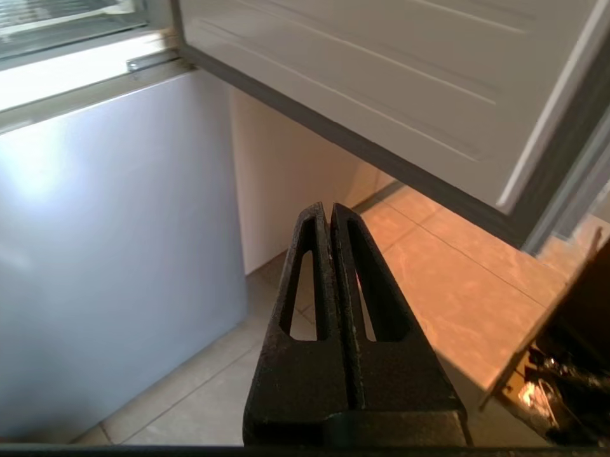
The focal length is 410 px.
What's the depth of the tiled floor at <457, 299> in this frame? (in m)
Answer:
1.279 m
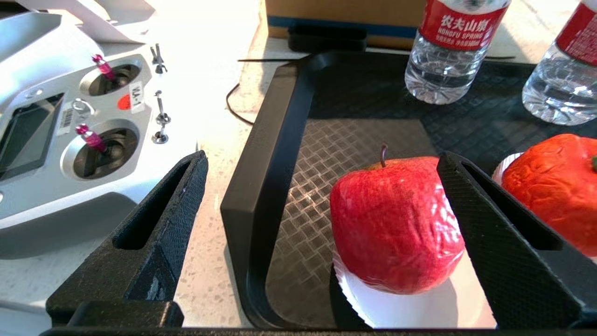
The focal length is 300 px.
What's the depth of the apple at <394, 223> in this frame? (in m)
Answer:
0.145 m
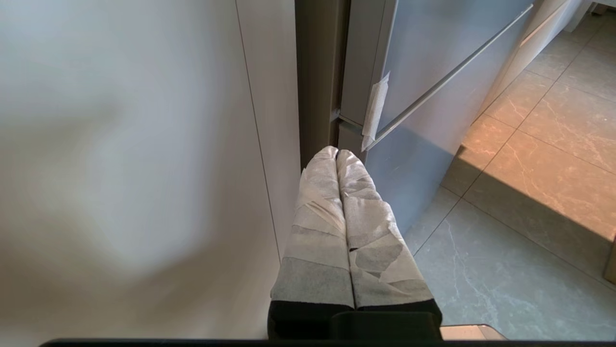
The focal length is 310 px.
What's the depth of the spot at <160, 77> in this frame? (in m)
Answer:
0.214 m
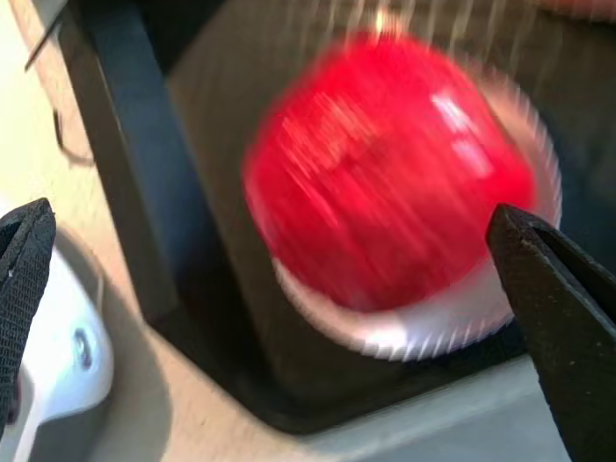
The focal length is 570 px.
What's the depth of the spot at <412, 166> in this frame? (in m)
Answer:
0.140 m
